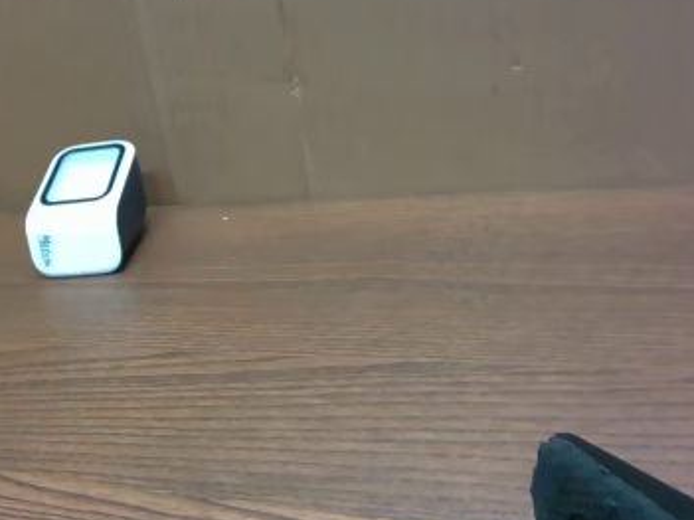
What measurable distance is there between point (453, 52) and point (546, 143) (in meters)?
0.116

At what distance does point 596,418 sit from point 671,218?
0.818 feet

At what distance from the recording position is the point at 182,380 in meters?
0.414

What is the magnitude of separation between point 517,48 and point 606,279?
0.211 meters

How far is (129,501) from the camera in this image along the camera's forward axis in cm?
32.9

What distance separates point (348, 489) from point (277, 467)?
40 millimetres

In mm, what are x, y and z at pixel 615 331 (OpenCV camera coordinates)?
(161, 43, 430)

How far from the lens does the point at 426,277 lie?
0.503 meters

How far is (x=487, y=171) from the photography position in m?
0.620

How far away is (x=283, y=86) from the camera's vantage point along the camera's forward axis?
1.989 ft

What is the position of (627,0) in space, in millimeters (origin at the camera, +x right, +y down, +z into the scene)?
(215, -203, 536)

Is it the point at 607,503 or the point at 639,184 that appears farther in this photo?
the point at 639,184

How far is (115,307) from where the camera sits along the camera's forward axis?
0.503m

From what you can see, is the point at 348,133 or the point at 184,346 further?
the point at 348,133

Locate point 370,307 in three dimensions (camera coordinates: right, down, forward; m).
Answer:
(0.014, 0.034, 0.474)

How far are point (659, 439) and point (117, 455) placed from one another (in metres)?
0.283

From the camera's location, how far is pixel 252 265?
21.43 inches

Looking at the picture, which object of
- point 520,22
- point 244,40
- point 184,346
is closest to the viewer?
point 184,346

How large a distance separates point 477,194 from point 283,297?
229 mm

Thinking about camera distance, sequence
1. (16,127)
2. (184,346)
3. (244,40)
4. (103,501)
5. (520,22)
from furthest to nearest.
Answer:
(16,127) → (244,40) → (520,22) → (184,346) → (103,501)

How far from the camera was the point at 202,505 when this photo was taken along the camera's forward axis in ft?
1.069

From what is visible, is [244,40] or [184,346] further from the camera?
[244,40]

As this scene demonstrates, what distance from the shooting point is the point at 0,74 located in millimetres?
644
